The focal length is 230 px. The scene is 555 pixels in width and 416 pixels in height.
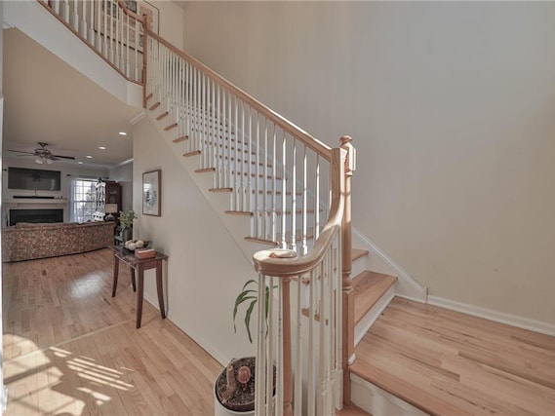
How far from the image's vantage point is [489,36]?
159cm

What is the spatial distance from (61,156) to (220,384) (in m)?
7.56

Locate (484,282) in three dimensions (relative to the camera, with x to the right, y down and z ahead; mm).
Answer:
(1498, 537, 1652)

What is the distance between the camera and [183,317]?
2486mm

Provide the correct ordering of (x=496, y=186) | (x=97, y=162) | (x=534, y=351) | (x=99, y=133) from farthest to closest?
(x=97, y=162) → (x=99, y=133) → (x=496, y=186) → (x=534, y=351)

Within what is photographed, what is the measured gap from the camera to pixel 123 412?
1555mm

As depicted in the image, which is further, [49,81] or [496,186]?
[49,81]

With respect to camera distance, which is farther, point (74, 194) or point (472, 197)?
point (74, 194)

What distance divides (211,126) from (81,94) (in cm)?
175

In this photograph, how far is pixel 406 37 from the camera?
1932mm

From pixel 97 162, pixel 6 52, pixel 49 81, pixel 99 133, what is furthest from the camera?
pixel 97 162

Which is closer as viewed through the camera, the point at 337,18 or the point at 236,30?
the point at 337,18

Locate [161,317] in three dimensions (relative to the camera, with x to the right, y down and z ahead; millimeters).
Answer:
(-1358, 1282, 2749)

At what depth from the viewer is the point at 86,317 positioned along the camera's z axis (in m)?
2.71

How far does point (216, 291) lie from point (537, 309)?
2.35m

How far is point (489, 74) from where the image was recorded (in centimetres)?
160

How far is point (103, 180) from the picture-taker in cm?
772

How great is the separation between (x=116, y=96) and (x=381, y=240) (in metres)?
3.35

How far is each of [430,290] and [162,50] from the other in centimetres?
379

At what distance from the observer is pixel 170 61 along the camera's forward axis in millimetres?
2691

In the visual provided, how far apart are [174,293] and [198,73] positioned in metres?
2.36

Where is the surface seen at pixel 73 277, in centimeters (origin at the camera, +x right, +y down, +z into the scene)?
(-348, 118, 404)

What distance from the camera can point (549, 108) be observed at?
143cm
